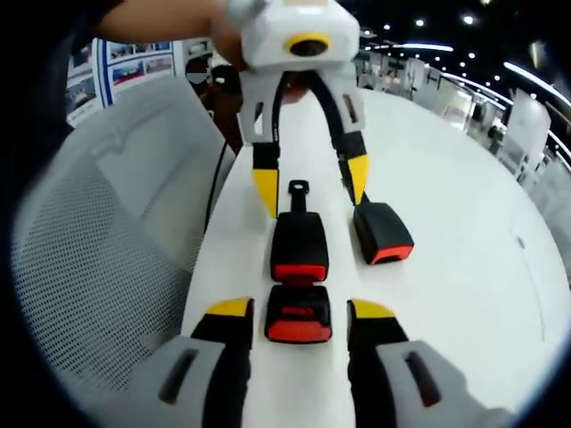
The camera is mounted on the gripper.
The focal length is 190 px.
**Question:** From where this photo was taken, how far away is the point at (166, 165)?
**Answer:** It's about 7.4 inches away.

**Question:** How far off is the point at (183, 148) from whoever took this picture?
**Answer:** Estimated at 8.5 inches.

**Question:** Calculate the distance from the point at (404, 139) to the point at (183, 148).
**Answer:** Roughly 20.5 inches in a straight line.

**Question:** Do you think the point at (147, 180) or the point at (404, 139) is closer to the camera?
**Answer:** The closer one is the point at (147, 180).

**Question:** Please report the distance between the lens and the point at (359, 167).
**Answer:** 5.8 inches, roughly.

